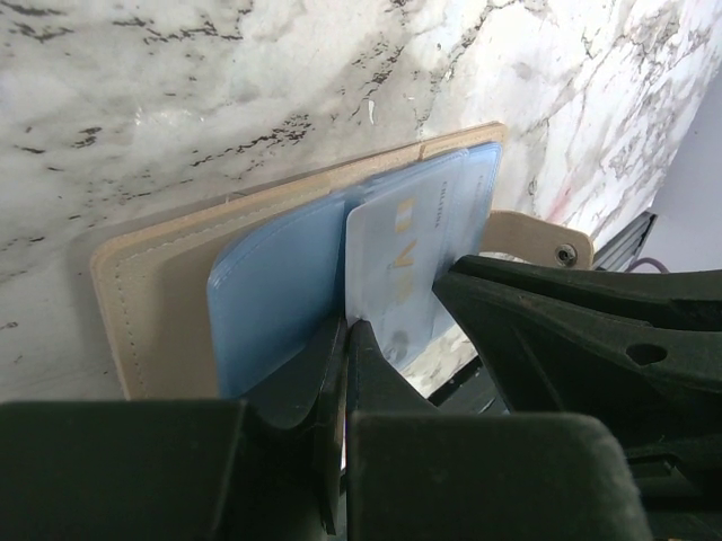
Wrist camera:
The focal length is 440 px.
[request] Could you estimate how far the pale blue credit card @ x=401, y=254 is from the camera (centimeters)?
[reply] The depth is 14.8 cm.
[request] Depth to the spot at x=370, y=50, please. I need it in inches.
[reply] Estimated at 4.4 in.
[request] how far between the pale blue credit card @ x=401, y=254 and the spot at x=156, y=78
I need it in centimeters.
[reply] Around 9.0 cm.
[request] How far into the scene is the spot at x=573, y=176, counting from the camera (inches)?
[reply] The camera is 11.3 in from the spot at x=573, y=176.
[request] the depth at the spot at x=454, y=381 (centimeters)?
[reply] Somewhere near 32.2 cm.
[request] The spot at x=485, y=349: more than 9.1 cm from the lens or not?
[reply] Yes
